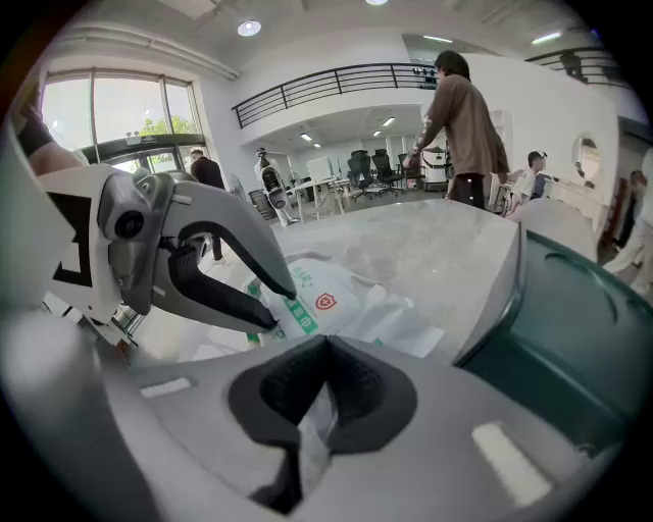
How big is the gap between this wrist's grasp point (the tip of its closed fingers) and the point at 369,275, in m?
0.118

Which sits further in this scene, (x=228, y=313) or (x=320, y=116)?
(x=320, y=116)

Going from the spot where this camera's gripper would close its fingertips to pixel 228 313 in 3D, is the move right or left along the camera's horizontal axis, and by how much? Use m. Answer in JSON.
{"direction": "left", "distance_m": 0.068}

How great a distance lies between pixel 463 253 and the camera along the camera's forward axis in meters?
0.192

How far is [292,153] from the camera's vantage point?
575.7 cm

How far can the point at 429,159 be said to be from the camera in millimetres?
2955

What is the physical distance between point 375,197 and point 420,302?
4.160 m

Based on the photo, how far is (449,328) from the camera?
4.47 inches

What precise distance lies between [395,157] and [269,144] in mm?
5622

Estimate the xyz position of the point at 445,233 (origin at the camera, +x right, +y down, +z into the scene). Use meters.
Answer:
(0.223, -0.048, 0.247)

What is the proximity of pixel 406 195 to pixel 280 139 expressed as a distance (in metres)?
4.854

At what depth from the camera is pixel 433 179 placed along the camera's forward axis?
123.13 inches

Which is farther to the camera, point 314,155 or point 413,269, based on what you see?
point 314,155

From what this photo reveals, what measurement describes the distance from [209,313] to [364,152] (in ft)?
13.132

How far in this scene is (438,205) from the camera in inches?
14.60

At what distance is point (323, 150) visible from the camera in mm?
5884

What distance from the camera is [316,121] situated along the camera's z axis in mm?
3710

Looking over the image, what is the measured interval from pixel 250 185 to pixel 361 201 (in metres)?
3.424

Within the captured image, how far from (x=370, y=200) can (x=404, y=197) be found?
0.821 metres

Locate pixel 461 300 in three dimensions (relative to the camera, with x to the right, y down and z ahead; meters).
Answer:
(0.146, 0.045, 0.132)

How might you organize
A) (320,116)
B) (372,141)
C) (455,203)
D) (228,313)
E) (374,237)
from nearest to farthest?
(228,313) → (374,237) → (455,203) → (320,116) → (372,141)

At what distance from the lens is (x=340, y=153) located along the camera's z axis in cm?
595.9

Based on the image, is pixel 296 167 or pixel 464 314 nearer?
pixel 464 314

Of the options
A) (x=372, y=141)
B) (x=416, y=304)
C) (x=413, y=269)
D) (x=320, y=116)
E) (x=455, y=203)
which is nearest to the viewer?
(x=416, y=304)

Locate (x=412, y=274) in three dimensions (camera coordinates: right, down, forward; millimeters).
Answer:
(111, 20, 184)

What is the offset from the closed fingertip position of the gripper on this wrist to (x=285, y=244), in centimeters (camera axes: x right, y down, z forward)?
(-9.4, -8.9, 25.0)
